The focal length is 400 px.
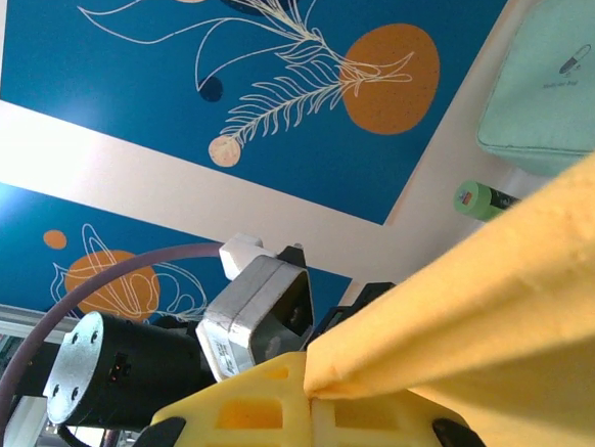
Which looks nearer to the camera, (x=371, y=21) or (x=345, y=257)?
(x=371, y=21)

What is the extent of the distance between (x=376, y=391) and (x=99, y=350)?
16.4 cm

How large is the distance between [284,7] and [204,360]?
1.594ft

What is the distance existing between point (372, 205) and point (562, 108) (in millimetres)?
310

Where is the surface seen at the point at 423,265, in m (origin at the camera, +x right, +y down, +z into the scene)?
(0.246, 0.082, 0.777)

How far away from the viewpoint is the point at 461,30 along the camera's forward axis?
583mm

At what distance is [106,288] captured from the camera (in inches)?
27.93

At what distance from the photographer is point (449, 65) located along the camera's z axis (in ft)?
1.983

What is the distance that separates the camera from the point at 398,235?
73.6 cm

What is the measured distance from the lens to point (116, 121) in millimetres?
583

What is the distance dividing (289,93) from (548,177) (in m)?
0.395

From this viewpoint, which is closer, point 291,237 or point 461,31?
point 461,31

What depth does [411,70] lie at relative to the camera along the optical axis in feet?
1.967

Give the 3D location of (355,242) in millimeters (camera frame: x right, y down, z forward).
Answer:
(105, 35, 732)

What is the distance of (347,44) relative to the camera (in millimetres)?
572

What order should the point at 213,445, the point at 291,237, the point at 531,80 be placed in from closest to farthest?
1. the point at 213,445
2. the point at 531,80
3. the point at 291,237

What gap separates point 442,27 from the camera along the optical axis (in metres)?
0.577

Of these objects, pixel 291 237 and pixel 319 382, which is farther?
pixel 291 237

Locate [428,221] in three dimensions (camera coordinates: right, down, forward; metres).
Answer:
(0.240, -0.004, 0.729)

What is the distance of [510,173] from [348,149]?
0.894 ft

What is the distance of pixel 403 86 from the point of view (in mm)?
609

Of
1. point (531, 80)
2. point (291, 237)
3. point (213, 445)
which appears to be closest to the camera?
point (213, 445)

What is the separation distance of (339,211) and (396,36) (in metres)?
0.284
